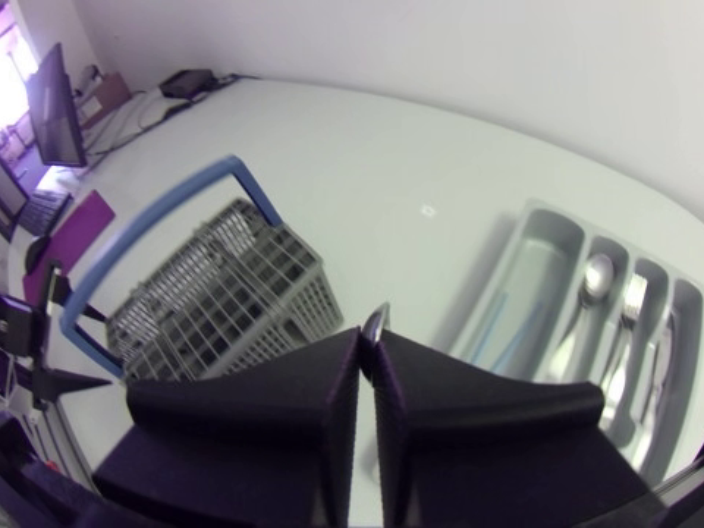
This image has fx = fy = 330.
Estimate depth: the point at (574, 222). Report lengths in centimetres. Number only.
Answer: 33.0
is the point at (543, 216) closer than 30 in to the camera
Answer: yes
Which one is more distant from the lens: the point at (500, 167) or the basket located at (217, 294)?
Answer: point at (500, 167)
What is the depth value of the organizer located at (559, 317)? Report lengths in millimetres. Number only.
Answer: 281
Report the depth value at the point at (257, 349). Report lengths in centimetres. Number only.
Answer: 26.4
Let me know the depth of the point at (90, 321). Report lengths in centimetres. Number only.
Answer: 45.0
